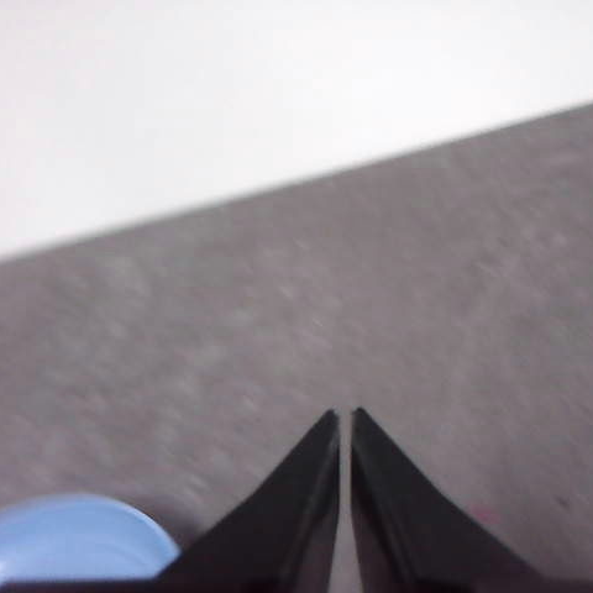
Compute the displacement from the fingertips to the blue plate at (54, 544) in the end-effector frame. Give it in mm. A rough figure will do.
Left by 152 millimeters; down by 157 millimeters; forward by 123 millimeters

